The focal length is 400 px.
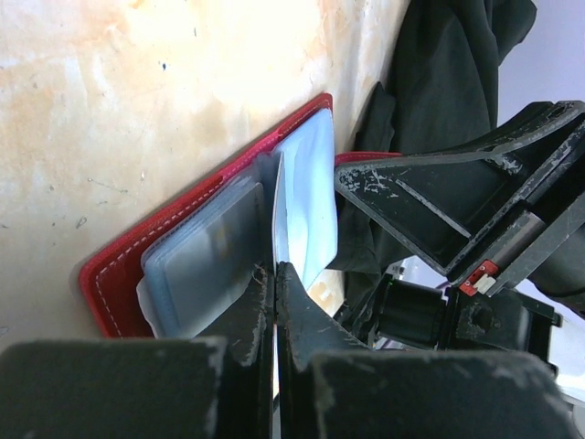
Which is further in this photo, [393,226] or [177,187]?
[393,226]

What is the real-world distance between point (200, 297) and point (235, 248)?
0.024 meters

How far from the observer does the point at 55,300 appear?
0.093 metres

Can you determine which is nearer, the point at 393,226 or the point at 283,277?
the point at 283,277

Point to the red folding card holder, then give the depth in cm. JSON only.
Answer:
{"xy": [193, 247], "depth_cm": 12.0}

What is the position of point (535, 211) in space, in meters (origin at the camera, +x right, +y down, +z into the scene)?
(0.115, -0.004, 0.191)

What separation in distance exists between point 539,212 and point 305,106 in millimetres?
122

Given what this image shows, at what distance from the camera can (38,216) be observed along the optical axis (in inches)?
3.35

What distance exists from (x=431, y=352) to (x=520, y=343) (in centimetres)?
36.1

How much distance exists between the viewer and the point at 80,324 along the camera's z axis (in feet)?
0.330

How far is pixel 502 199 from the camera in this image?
0.648 feet

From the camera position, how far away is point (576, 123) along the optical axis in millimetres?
183

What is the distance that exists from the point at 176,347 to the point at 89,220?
0.249ft

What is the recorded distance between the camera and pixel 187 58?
0.385ft

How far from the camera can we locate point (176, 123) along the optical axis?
11.9 cm

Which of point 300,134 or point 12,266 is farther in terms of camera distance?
point 300,134

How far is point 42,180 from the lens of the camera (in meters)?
0.085

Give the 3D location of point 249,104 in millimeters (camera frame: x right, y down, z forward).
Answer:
(-17, -44, 152)
